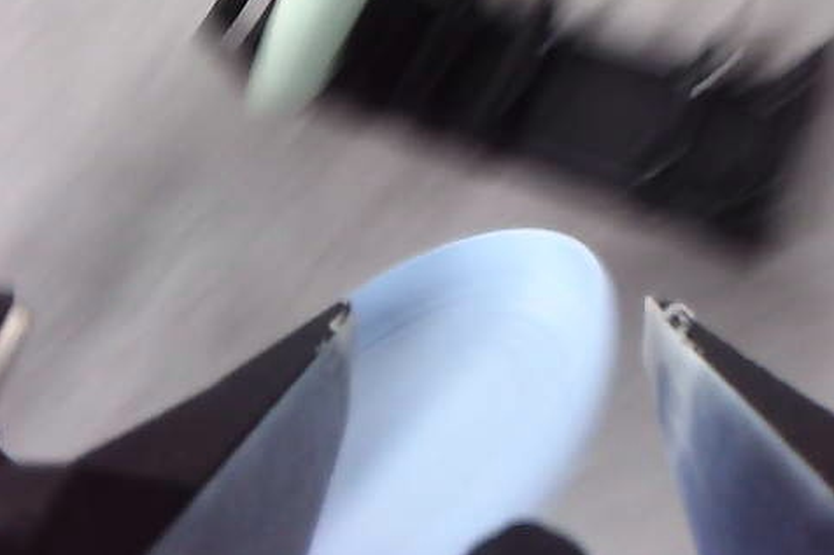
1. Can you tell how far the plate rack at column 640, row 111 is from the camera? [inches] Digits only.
20.6
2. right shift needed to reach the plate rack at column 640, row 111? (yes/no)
yes
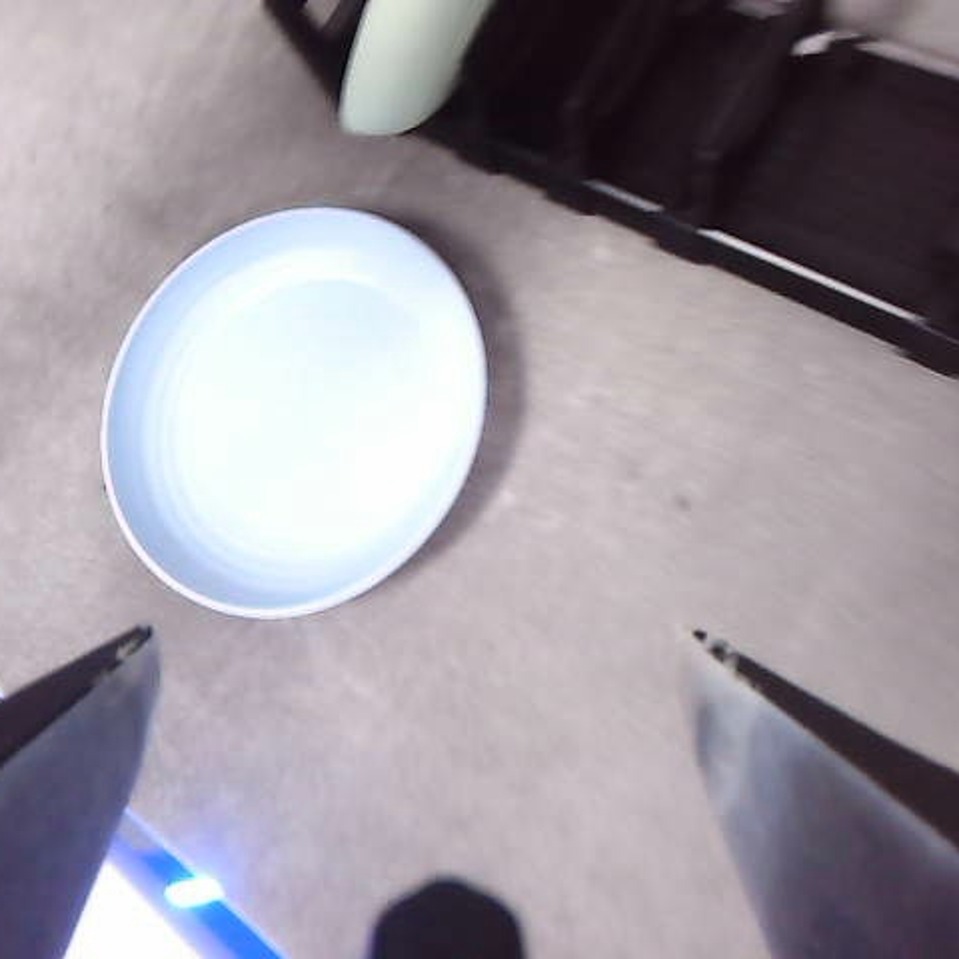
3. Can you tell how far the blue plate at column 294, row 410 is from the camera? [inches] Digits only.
17.4
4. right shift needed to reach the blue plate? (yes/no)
no
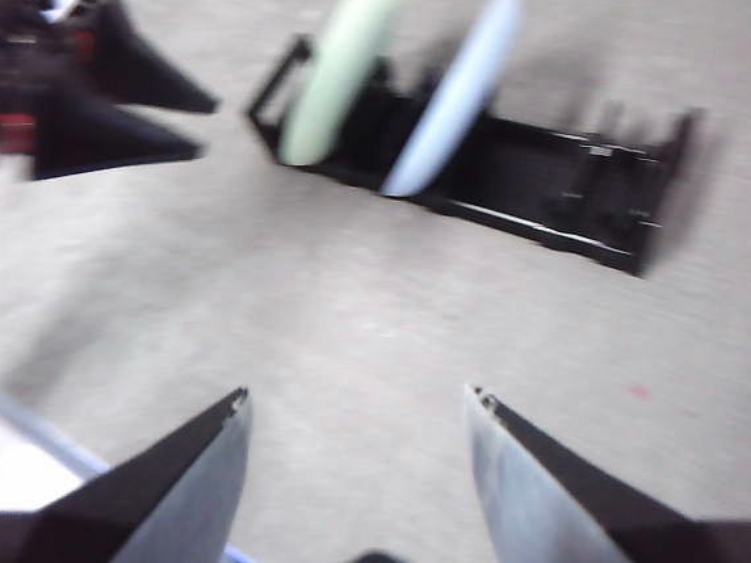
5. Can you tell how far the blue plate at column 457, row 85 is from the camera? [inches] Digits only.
16.6
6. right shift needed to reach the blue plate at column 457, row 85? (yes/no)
yes
